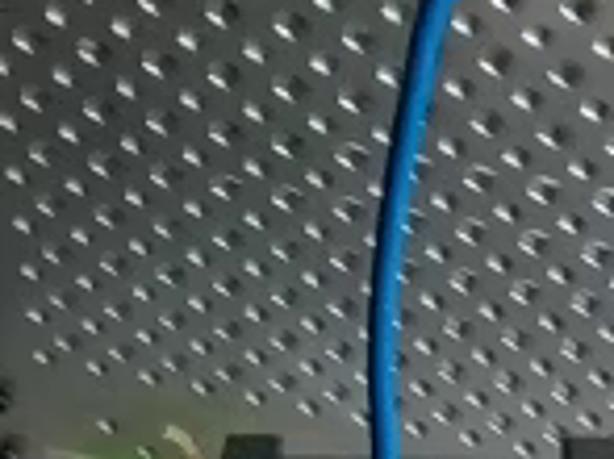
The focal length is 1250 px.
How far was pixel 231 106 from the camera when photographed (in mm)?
391

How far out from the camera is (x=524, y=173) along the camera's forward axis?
14.94 inches

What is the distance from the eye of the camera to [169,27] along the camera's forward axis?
1.246 ft

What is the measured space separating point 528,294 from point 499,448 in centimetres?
7.0

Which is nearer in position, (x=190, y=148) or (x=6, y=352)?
(x=190, y=148)

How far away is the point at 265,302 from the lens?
1.420 feet

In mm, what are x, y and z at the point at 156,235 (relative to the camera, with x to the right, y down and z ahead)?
(-50, 2, 427)

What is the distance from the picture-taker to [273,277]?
42.5 centimetres

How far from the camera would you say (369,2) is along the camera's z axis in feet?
1.18

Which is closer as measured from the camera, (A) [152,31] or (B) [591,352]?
(A) [152,31]

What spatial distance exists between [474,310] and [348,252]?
0.05 metres

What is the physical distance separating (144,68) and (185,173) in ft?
0.12

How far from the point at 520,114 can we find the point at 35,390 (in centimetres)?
22.3

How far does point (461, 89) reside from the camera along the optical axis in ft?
1.22

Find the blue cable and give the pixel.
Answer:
[394, 252]

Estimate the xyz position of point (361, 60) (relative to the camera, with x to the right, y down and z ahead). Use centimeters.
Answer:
(1.6, -4.9, 37.1)

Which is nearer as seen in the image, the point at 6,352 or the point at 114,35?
the point at 114,35

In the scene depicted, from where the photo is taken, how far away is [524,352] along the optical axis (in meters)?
0.42
